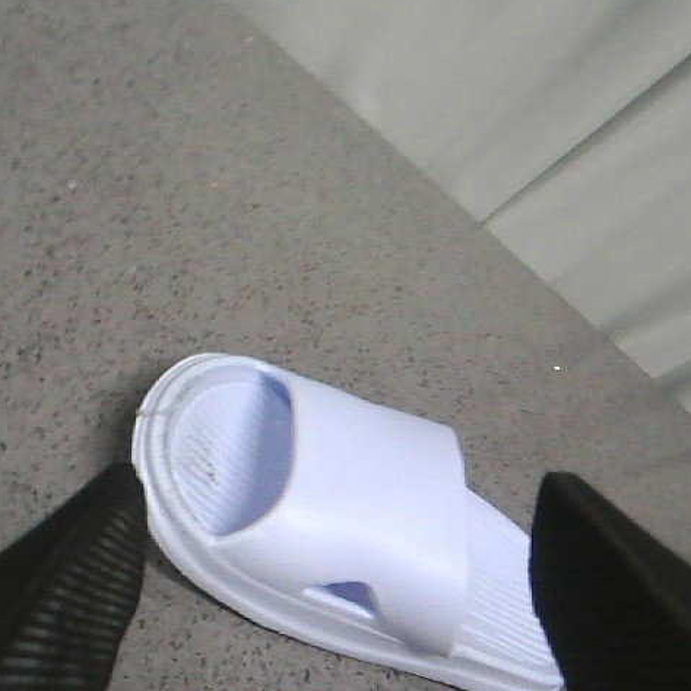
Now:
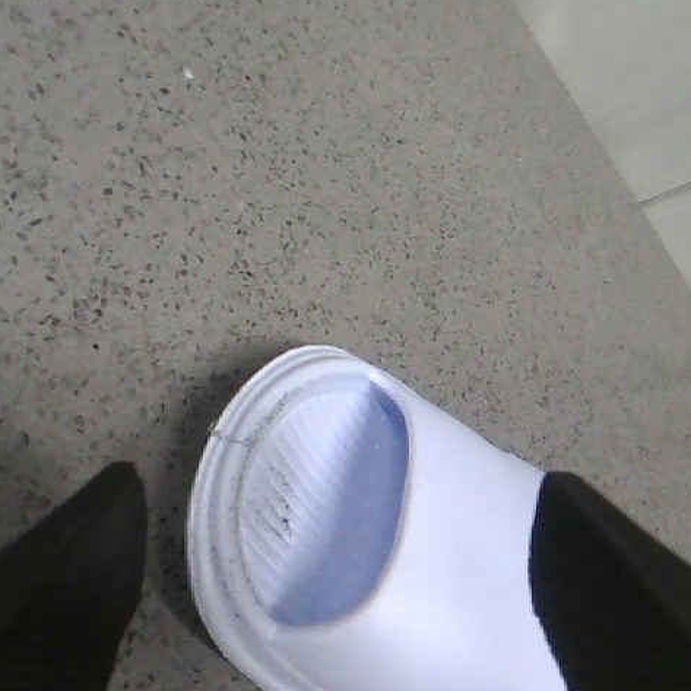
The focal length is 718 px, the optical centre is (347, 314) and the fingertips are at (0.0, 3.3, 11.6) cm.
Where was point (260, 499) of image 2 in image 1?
[186, 457]
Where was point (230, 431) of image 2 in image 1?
[151, 409]
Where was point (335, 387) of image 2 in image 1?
[231, 378]
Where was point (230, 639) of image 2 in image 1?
[178, 550]
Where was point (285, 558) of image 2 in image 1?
[214, 499]
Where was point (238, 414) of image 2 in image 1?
[155, 398]
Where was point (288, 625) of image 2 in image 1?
[222, 534]
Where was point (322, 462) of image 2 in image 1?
[232, 434]
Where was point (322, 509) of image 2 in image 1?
[239, 468]
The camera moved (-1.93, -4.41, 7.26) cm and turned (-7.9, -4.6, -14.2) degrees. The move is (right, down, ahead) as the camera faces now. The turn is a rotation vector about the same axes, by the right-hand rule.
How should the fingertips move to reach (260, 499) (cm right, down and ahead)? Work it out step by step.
In image 1: (186, 457)
Lens distortion: small
Without the rotation = (186, 457) rotated by (7.9, 4.6, 14.2) degrees = (230, 320)
Disparity in y = 320 − 499 = -179 px
Pixels from centre = 320 − 314 = 6 px
Depth = (focal length × move down − pixels from centre × move ahead) ÷ disparity = (718 × (-4.41) − 6 × 7.26) ÷ (-179) = (-3166.38 − 43.56) ÷ (-179) = -3209.94 ÷ (-179) = 17.9 cm
Right of the camera = (x − centre x) × depth ÷ focal length = (260 − 347) × 17.9 ÷ 718 = -2.2 cm
Down from the camera = (y − centre y) × depth ÷ focal length = (499 − 314) × 17.9 ÷ 718 = 4.6 cm
Offset = (right, down, depth) − fingertips = (-2.2, 4.6, 17.9) − (0.0, 3.3, 11.6) = (-2.2, 1.3, 6.3) cm
Between the fingers? no
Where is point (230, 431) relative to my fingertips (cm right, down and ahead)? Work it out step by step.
In image 1: (151, 409)
Lens distortion: small
Without the rotation = (151, 409) rotated by (7.9, 4.6, 14.2) degrees = (207, 267)
Disparity in y = 267 − 431 = -164 px
Pixels from centre = 267 − 314 = -47 px
Depth = (focal length × move down − pixels from centre × move ahead) ÷ disparity = (718 × (-4.41) − (-47) × 7.26) ÷ (-164) = (-3166.38 − (-341.22)) ÷ (-164) = -2825.16 ÷ (-164) = 17.2 cm
Right of the camera = (x − centre x) × depth ÷ focal length = (230 − 347) × 17.2 ÷ 718 = -2.8 cm
Down from the camera = (y − centre y) × depth ÷ focal length = (431 − 314) × 17.2 ÷ 718 = 2.8 cm
Offset = (right, down, depth) − fingertips = (-2.8, 2.8, 17.2) − (0.0, 3.3, 11.6) = (-2.8, -0.5, 5.6) cm
Between the fingers? no
